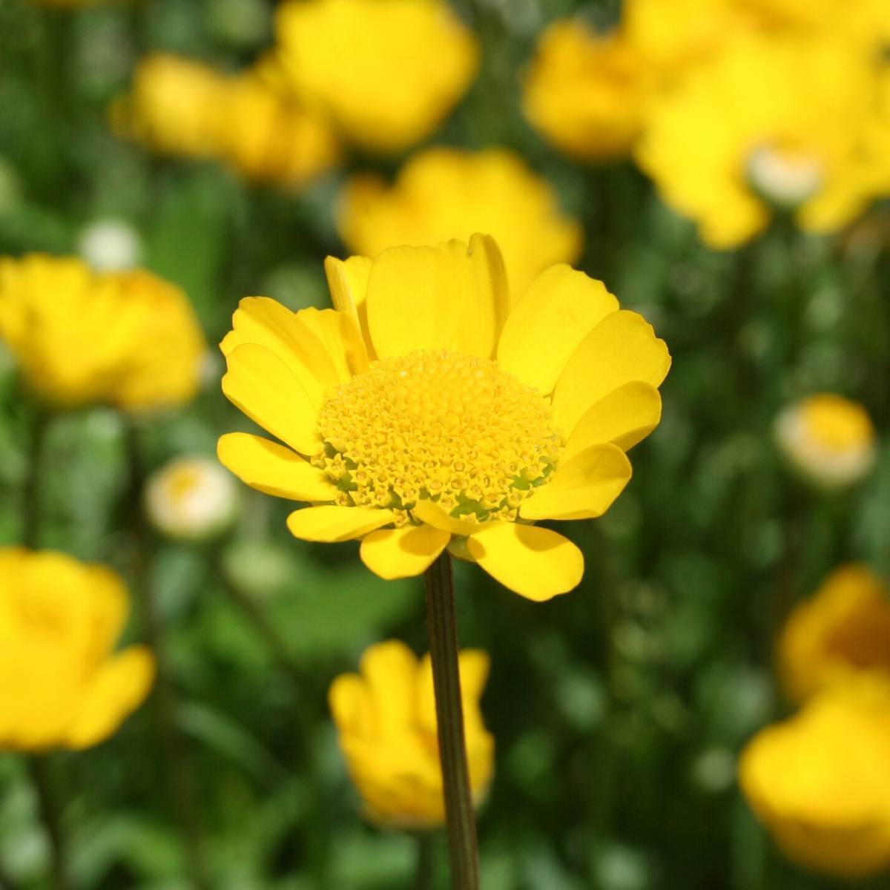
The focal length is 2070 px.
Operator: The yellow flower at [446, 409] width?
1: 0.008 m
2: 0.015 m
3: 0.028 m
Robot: 3
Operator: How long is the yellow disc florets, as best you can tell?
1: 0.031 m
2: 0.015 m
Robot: 2
